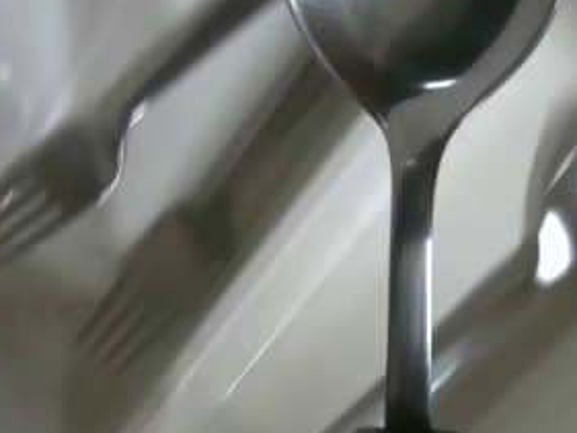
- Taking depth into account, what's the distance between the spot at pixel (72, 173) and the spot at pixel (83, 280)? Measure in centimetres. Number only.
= 3.8
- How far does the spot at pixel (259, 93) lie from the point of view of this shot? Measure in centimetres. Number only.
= 21.3
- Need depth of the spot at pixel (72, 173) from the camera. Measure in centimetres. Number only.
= 23.9
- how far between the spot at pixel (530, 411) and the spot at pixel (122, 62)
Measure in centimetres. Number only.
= 17.1
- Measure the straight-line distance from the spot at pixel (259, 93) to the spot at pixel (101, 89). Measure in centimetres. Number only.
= 5.4
